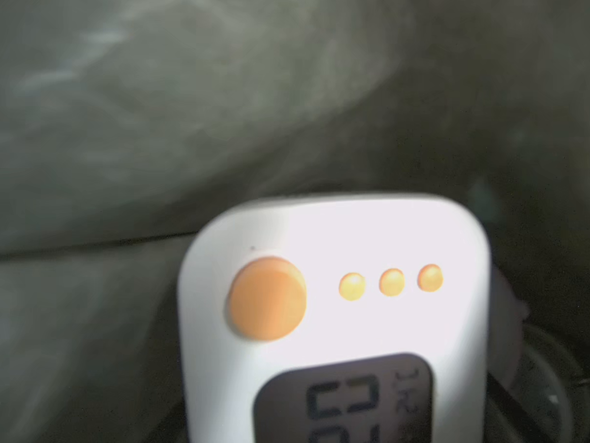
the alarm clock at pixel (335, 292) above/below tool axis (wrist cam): 0.039 m up
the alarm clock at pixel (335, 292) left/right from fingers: 0.003 m right
